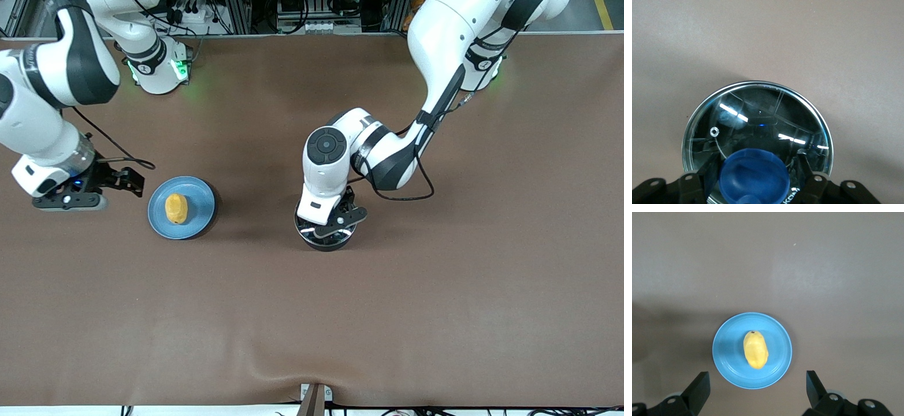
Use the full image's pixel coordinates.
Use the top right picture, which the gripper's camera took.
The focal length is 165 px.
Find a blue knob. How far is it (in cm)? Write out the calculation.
Pixel: (754, 172)
Opposite edges: (719, 176), (789, 176)
Size in the image = 789 − 719 = 70 px
Real size ≈ 6.0 cm
Depth = focal length × real size / size in the image = 165 × 6.0 / 70 = 14.1 cm
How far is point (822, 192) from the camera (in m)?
0.096
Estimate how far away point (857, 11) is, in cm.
24.4
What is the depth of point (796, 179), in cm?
18.6
